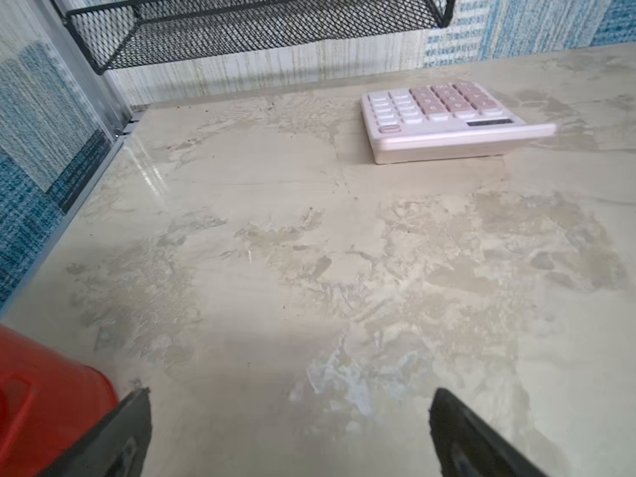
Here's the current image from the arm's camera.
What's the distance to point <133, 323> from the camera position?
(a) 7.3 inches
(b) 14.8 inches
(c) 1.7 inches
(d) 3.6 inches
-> (a) 7.3 inches
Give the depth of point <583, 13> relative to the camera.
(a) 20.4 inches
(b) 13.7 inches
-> (b) 13.7 inches
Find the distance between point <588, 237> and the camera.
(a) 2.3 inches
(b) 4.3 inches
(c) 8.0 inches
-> (c) 8.0 inches
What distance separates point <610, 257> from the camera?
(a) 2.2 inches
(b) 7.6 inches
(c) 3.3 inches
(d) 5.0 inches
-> (b) 7.6 inches
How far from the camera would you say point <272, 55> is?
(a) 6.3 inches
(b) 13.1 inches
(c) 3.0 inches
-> (b) 13.1 inches
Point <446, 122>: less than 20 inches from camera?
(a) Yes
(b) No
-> (a) Yes
